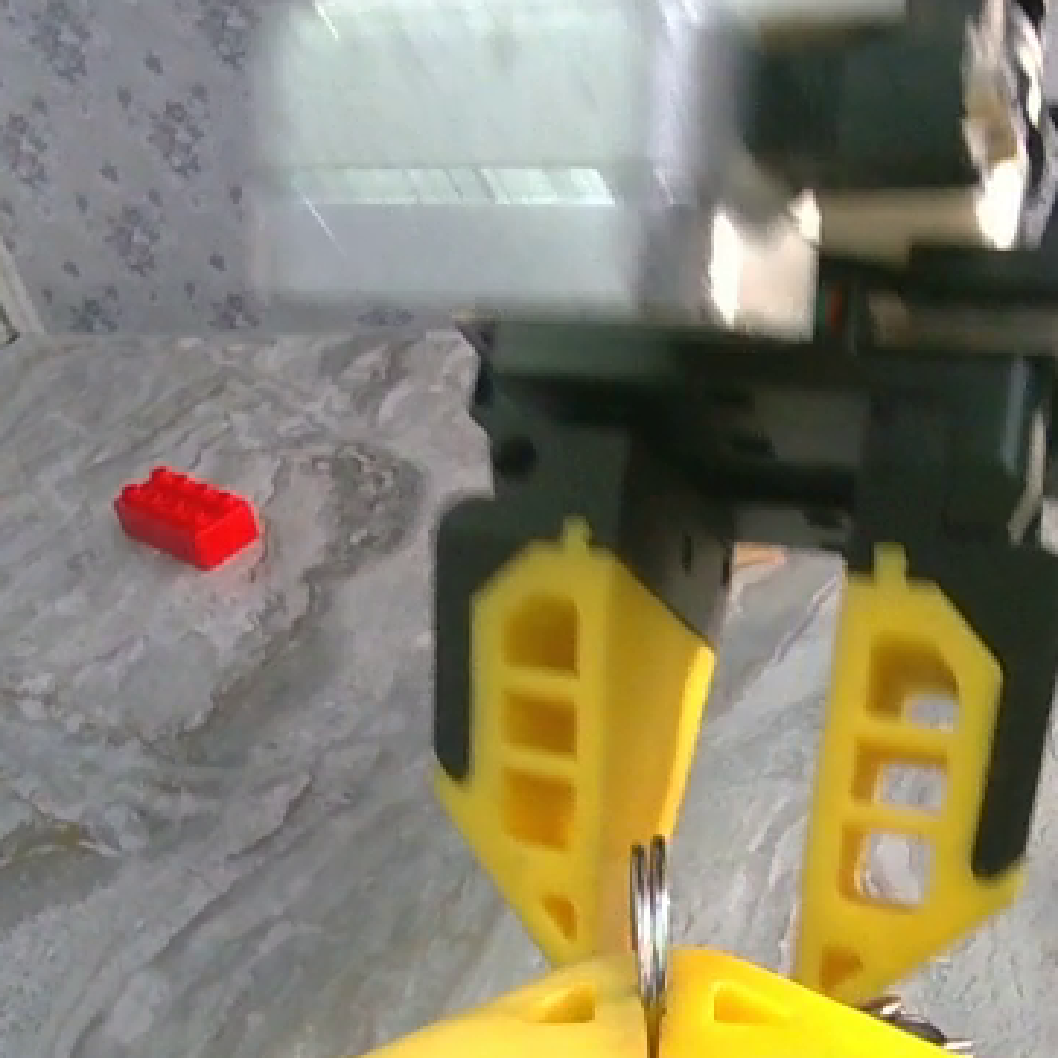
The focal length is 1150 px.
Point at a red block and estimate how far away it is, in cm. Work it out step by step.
Location: (196, 523)
Edge pixels: (170, 555), (201, 486)
Span in pixels = √((201 - 170)² + (555 - 486)²) = 76 px
Physical span ≈ 3.4 cm
Depth = focal length × physical span / span in pixels = 1150 × 3.4 / 76 = 51.4 cm
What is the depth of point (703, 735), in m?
0.395
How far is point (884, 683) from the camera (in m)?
0.137
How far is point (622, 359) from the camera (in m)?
0.144
